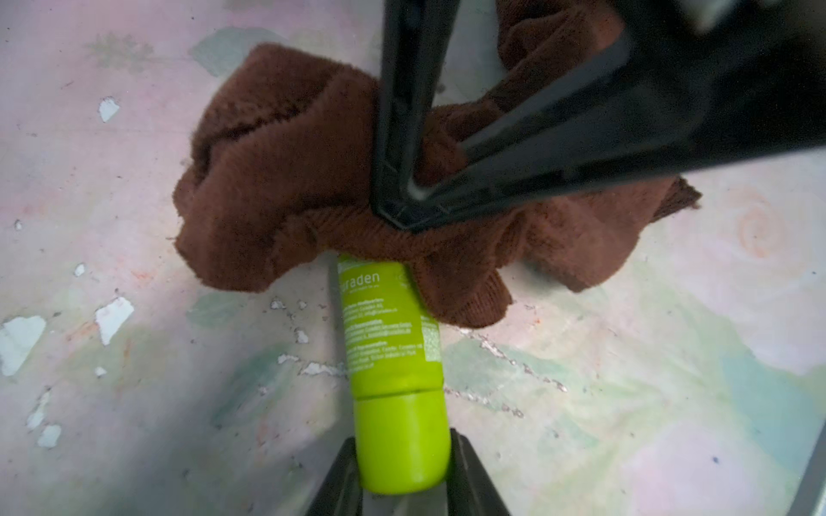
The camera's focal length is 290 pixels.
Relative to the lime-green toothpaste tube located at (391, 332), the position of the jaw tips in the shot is lower.
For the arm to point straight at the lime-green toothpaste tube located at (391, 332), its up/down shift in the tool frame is 3.5 cm up.
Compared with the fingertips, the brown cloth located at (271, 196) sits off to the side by 3.2 cm to the left.
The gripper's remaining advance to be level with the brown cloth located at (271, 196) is 0.6 cm.
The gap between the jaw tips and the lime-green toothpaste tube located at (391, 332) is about 3.5 cm.
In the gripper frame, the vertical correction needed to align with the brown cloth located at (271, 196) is 7.2 cm up.
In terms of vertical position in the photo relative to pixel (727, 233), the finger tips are further down.
